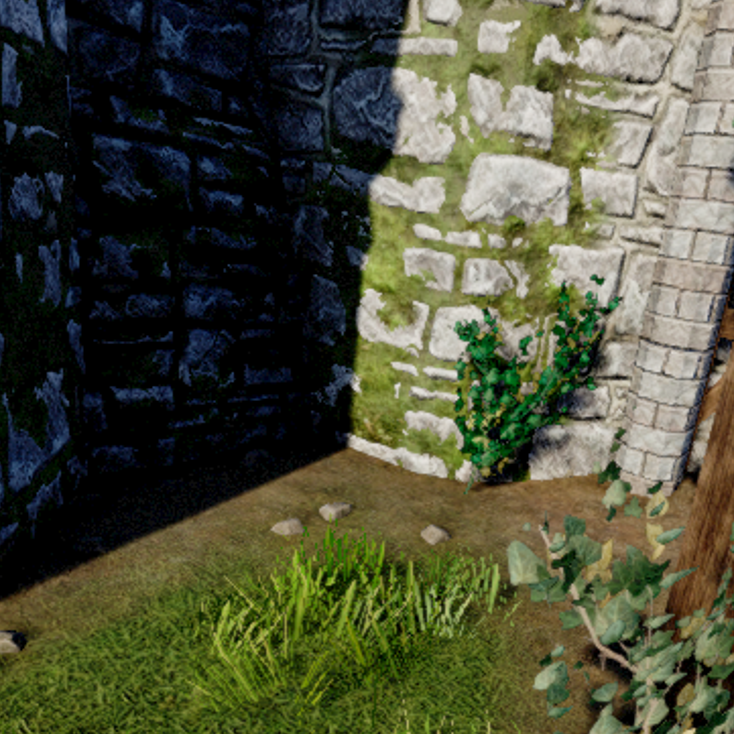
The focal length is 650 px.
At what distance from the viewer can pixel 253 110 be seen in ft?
22.3

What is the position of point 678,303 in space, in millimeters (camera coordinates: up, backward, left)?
(541, -5278, -2687)

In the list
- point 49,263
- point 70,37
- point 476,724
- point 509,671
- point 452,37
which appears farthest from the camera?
point 70,37

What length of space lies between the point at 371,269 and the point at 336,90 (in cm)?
164

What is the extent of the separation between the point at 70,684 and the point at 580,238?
4.83 meters

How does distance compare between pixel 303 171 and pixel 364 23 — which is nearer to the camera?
pixel 364 23

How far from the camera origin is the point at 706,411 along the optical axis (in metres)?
5.87

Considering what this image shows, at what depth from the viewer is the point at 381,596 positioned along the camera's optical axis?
422cm

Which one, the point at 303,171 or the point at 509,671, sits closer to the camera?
the point at 509,671

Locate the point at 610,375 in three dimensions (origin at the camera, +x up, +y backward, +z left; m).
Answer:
(-0.08, -5.93, -2.35)

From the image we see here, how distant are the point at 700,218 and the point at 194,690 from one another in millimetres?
4927

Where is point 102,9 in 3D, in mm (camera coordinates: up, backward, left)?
(2862, -5993, 2049)

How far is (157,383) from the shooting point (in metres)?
6.09

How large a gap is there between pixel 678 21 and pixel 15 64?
4.74 metres

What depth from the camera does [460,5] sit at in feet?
17.6

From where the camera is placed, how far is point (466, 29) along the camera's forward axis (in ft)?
17.6

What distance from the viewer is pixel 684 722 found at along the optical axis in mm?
2196

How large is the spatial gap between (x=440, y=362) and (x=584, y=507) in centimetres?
186

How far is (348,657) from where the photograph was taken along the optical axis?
3620 millimetres

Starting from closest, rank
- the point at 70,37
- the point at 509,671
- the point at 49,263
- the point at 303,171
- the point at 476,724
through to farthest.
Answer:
the point at 476,724 < the point at 509,671 < the point at 49,263 < the point at 70,37 < the point at 303,171

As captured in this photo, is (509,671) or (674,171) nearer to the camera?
(509,671)

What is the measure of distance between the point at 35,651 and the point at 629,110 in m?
5.63

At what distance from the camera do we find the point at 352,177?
6339 millimetres
